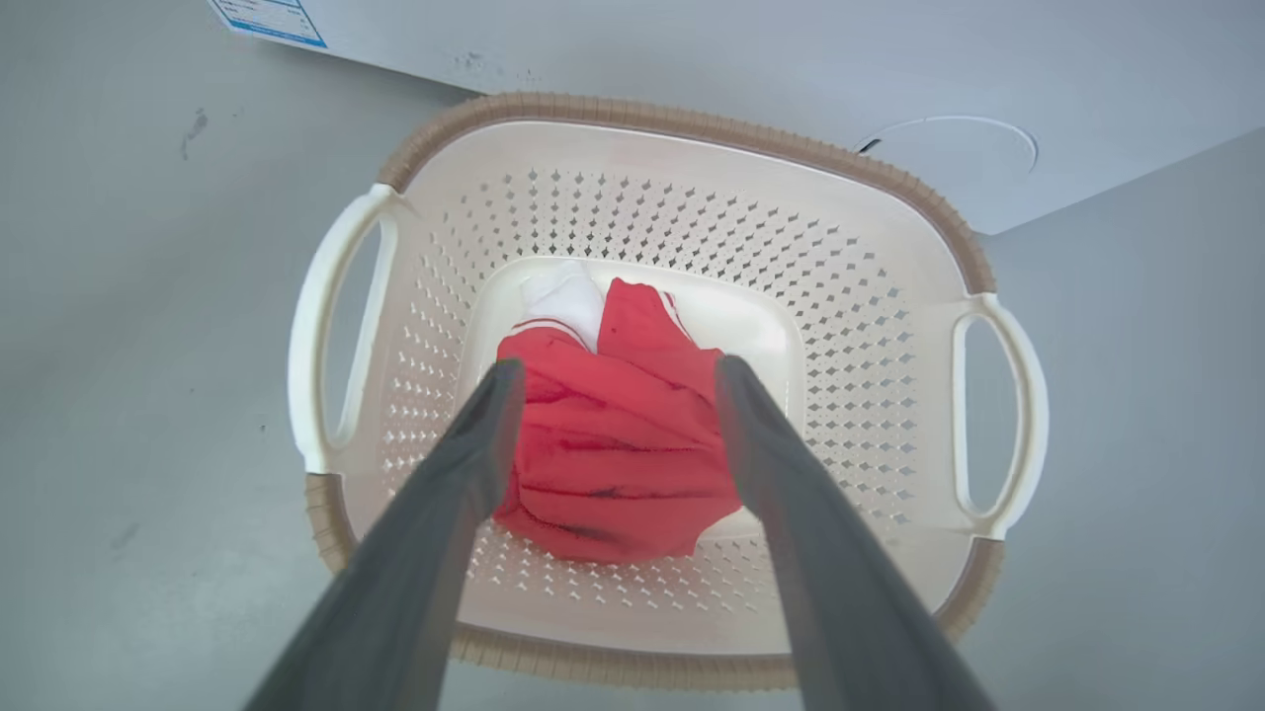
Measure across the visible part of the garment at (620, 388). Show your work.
Physical span ≈ 17.9 cm
Endpoints: (617, 563), (622, 280)
Span in pixels = √((622 − 617)² + (563 − 280)²) = 283 px
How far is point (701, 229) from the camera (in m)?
0.317
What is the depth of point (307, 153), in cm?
36.6
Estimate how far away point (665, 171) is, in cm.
26.4
